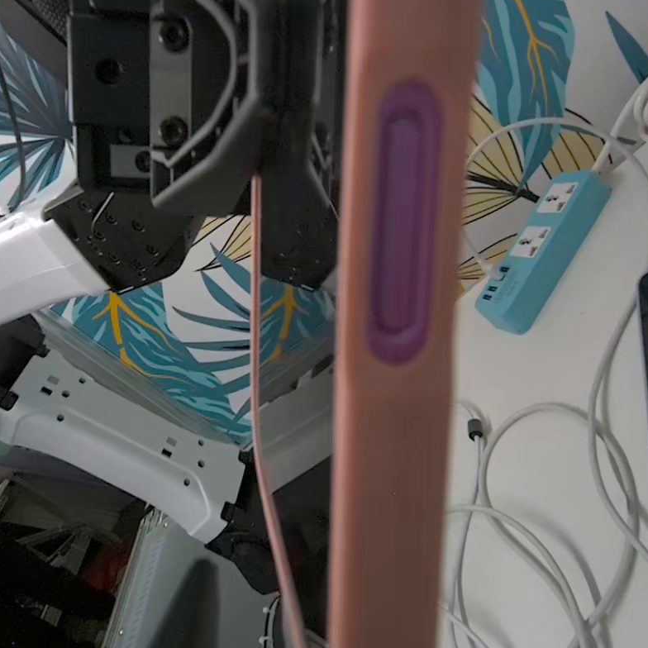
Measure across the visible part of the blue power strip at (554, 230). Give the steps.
Real span ≈ 16.3 cm
Edges: (496, 327), (590, 172)
Span in pixels = sqrt((590 - 496)^2 + (327 - 172)^2) = 181 px
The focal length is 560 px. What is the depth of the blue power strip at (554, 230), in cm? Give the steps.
Distance = focal length * real span / span in pixels = 560 * 16.3 / 181 = 50.4 cm
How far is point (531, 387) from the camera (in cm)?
47.7
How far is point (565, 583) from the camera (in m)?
0.35
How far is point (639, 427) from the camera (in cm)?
37.9
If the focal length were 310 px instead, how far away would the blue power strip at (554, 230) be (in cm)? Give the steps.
Distance = focal length * real span / span in pixels = 310 * 16.3 / 181 = 27.9 cm
